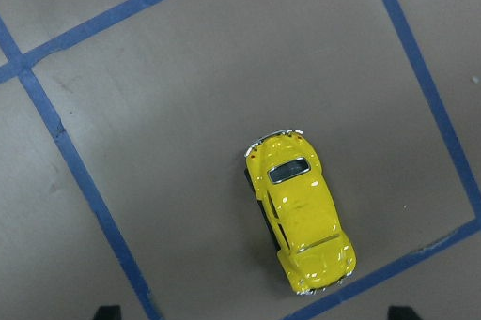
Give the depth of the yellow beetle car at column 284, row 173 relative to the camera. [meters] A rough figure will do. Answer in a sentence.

The range from the camera to the yellow beetle car at column 284, row 173 is 0.27 meters.

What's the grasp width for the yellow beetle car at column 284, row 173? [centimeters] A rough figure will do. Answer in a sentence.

From the image, the width of the yellow beetle car at column 284, row 173 is estimated at 4 centimeters.

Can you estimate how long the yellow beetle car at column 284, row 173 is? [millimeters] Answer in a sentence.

Measured along its longest side, the yellow beetle car at column 284, row 173 is about 103 millimeters.

